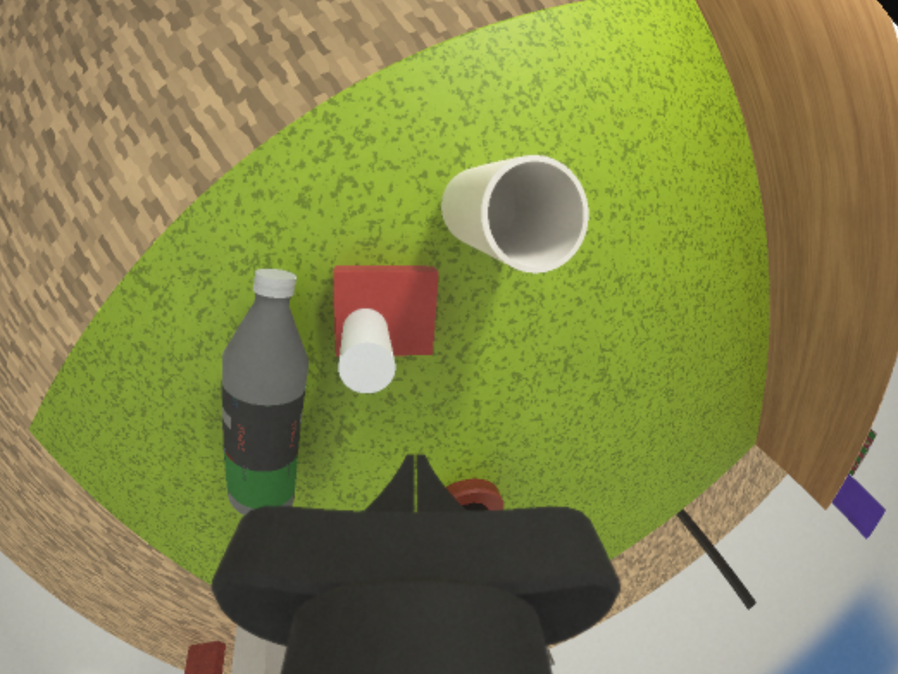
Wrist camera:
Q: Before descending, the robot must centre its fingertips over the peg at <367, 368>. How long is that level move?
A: 2.8 cm
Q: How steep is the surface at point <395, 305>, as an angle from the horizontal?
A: 0 degrees
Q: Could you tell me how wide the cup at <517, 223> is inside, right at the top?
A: 6.0 cm
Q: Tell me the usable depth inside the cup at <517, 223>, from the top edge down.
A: 9.9 cm
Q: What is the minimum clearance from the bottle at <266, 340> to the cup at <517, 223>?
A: 11.7 cm
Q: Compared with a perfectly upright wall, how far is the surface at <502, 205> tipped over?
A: 90 degrees
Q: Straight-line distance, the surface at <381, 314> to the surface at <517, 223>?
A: 13.0 cm
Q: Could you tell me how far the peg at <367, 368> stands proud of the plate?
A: 6.7 cm
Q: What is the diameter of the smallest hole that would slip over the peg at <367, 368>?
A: 3.5 cm
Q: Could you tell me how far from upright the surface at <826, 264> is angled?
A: 0 degrees
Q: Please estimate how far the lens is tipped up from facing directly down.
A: 26 degrees
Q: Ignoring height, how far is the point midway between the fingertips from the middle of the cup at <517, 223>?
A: 13.5 cm
